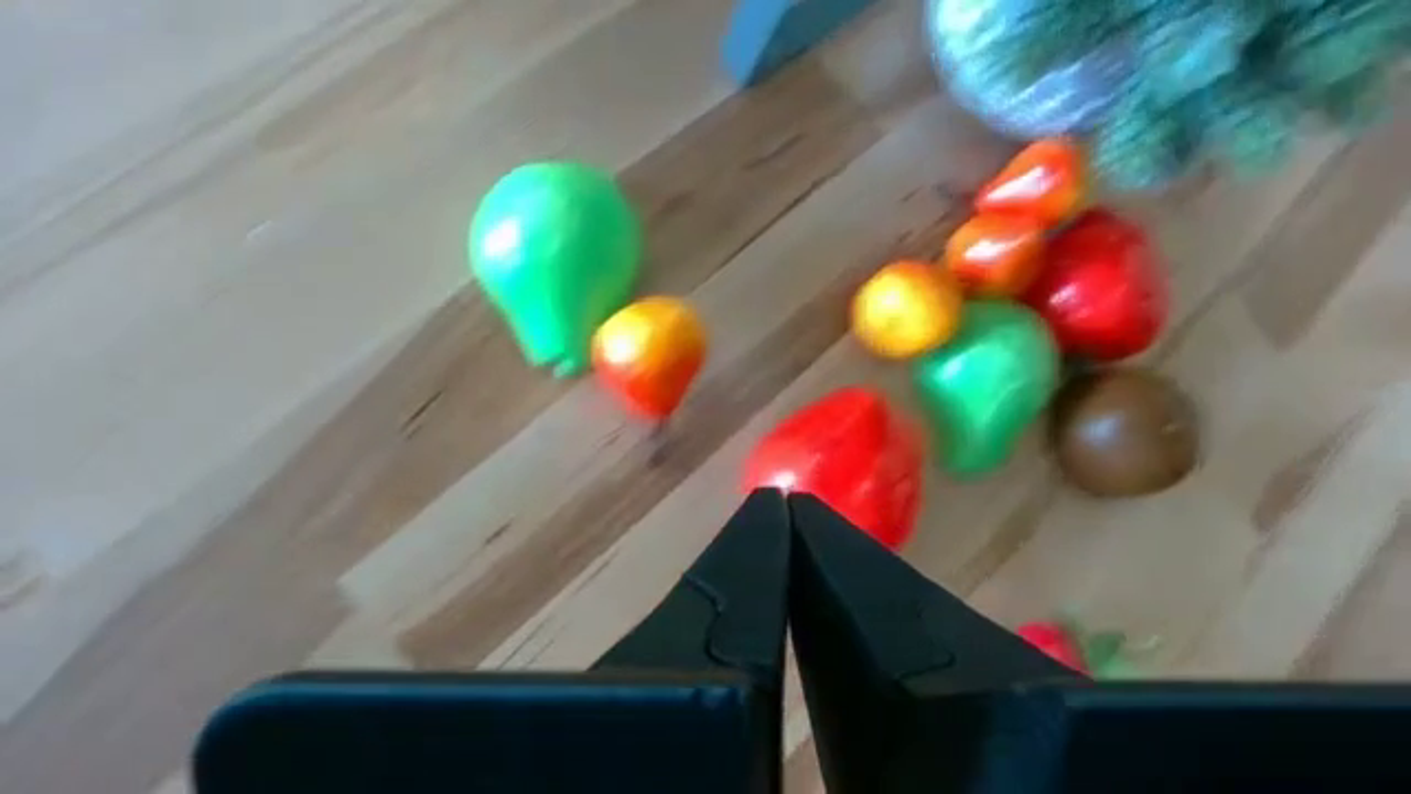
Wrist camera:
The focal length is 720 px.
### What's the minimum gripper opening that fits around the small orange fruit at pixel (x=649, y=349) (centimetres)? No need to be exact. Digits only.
3

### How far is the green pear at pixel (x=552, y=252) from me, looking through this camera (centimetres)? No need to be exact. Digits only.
20

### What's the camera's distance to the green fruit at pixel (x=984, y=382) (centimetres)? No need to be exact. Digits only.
23

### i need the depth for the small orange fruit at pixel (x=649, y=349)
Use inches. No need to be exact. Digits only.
8

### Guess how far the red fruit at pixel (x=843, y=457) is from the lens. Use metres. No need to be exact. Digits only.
0.22

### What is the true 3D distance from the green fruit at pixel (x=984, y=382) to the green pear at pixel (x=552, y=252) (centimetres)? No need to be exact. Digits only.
14

